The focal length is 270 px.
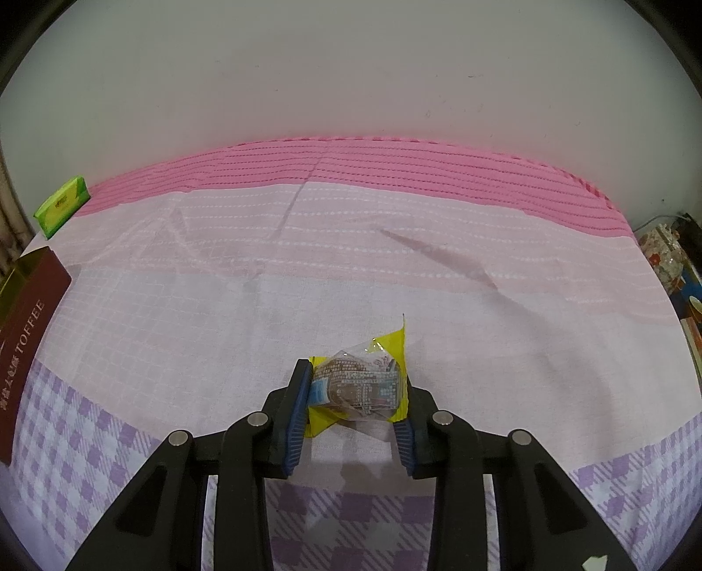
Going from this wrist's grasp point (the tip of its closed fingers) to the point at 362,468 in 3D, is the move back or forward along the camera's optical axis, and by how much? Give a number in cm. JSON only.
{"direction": "back", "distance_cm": 3.4}

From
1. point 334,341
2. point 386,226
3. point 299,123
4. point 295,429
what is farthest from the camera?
point 299,123

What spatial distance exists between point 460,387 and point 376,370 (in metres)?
0.054

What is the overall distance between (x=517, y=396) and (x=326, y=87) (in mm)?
390

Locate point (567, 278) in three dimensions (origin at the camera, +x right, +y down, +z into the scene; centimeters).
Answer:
(17.6, -1.7, 16.3)

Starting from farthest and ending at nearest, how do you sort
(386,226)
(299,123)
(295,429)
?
(299,123) > (386,226) > (295,429)

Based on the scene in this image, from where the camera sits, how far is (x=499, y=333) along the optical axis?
13.5 cm

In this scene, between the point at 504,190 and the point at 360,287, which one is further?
the point at 504,190

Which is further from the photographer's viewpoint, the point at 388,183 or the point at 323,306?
the point at 388,183

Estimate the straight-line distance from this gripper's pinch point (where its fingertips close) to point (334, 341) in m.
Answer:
0.018

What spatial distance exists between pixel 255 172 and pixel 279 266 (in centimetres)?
17.2

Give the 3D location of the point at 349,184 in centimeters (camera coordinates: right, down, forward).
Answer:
(0.1, -11.0, 24.3)

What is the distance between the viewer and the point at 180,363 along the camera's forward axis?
4.95 inches

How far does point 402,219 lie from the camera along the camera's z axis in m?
0.203

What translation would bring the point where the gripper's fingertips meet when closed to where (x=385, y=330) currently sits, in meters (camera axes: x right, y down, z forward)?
(0.018, -0.020, 0.010)

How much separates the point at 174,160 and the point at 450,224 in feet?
1.422

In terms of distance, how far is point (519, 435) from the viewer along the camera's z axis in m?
0.060

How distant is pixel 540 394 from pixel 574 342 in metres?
0.051

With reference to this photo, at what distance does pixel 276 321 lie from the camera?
5.66 inches

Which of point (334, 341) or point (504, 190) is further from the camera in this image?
point (504, 190)

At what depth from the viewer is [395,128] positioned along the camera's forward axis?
1.029 feet

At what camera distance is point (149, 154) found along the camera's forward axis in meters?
0.345

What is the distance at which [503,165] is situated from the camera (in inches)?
11.15

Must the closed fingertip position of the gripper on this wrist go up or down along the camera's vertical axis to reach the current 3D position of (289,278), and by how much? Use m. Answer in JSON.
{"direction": "up", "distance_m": 0.050}

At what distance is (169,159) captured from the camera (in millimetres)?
354

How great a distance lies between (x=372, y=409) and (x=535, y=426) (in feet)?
0.293

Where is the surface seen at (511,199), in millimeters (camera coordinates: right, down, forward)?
(180, -111, 243)
